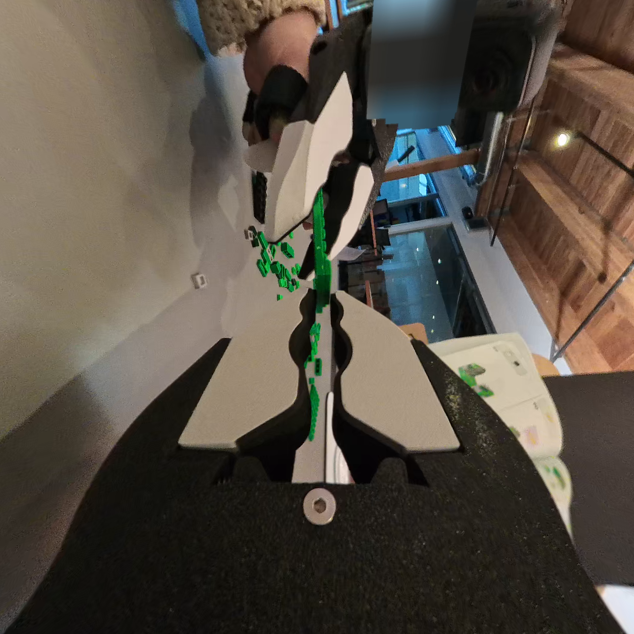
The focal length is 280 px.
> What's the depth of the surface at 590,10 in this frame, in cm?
Maybe 294.9cm.
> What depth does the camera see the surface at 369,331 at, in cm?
Close to 9.8cm.
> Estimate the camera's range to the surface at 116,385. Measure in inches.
Around 4.5in.
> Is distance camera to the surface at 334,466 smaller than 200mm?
No.
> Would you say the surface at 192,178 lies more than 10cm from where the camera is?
Yes.
